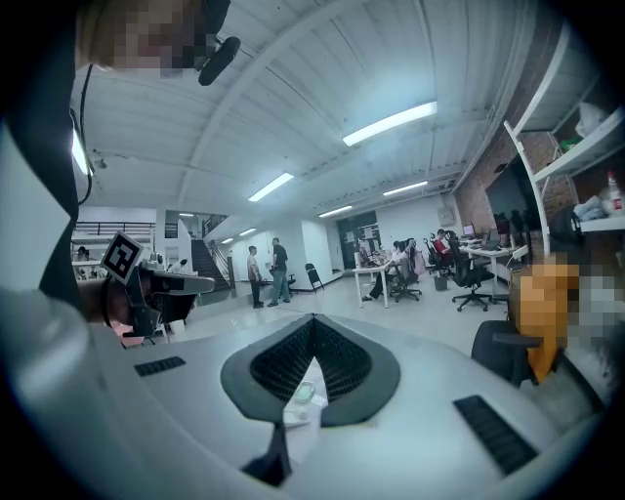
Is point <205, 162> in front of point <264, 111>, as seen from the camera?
no
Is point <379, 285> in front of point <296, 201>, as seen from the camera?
yes
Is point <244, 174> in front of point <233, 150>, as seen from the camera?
no
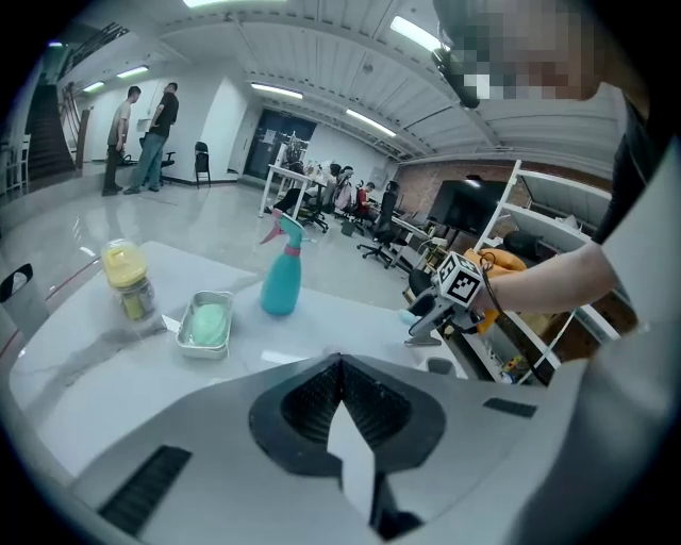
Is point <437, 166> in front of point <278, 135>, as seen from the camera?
yes
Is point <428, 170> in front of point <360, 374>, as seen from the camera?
no
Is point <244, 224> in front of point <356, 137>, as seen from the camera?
yes
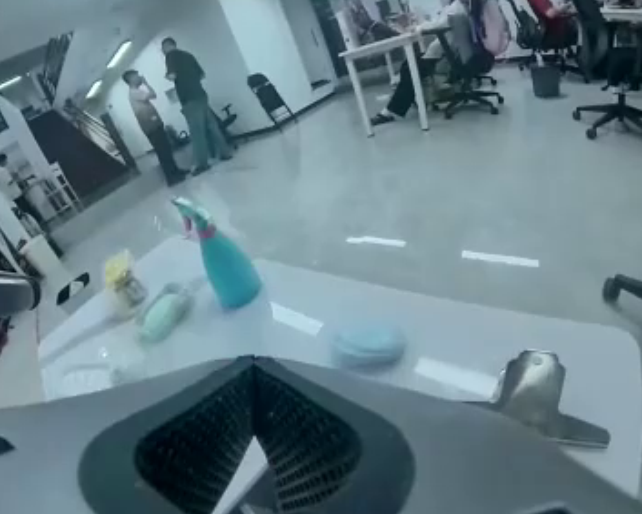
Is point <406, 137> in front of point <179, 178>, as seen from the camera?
yes
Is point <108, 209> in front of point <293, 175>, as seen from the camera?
no
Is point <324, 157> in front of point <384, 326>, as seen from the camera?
no
